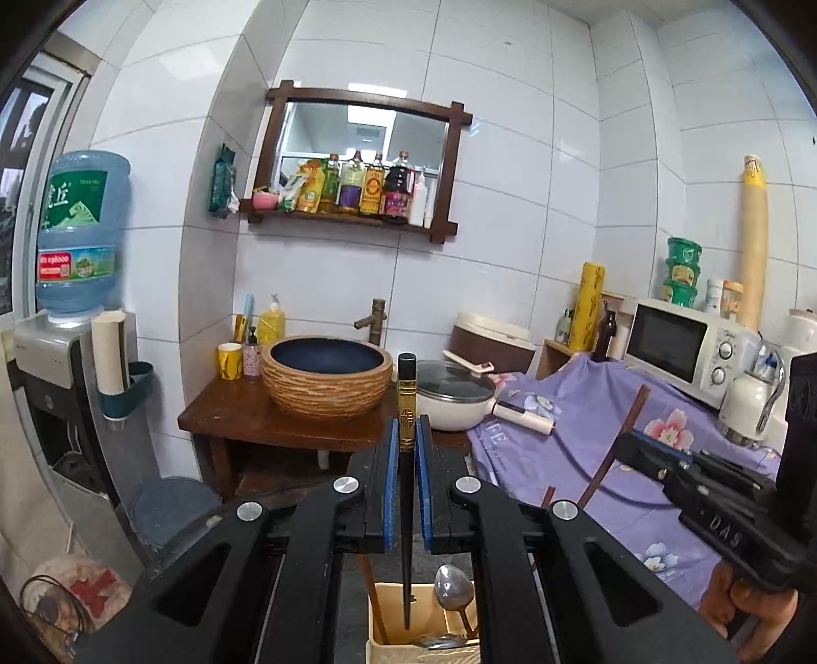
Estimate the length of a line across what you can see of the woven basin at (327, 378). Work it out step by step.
True size ≈ 33.9 cm
Edges: (261, 371), (388, 385)
Apparent size = sqrt((388 - 261)^2 + (385 - 371)^2) = 128 px
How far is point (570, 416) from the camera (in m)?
0.84
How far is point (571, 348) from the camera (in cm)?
114.4
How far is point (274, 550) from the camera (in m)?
0.06
